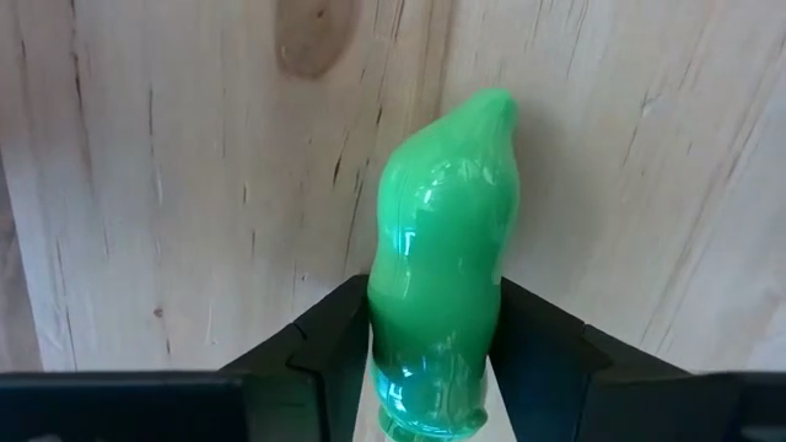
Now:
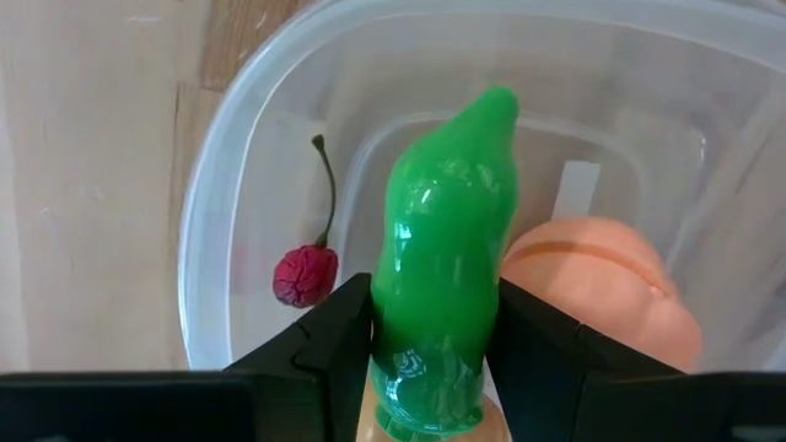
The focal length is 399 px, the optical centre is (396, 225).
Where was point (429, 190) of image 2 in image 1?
moved
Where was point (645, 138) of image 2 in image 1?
out of view
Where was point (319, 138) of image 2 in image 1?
out of view
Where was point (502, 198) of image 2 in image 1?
moved
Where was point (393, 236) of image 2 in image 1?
moved
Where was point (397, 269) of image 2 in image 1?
moved
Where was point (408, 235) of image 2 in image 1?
moved
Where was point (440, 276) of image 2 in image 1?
moved
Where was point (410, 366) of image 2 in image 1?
moved
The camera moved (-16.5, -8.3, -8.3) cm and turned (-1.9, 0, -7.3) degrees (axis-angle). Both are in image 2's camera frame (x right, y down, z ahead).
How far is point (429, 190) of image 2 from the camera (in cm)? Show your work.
Same point in image 1: it moved, so can't triangulate
Estimated depth ≈ 7.6 cm
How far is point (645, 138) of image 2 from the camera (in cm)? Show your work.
Same point in image 1: out of view, so can't triangulate
Estimated depth ≈ 12.5 cm
